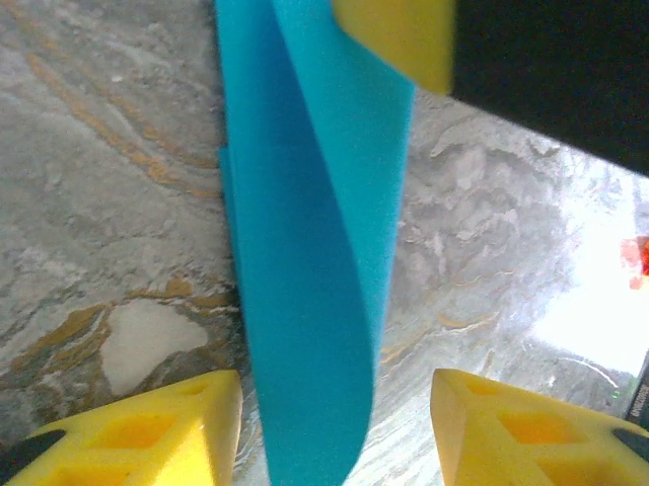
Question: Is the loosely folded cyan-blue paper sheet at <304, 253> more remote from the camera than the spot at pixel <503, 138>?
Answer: Nope.

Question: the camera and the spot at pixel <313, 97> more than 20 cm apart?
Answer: Nope.

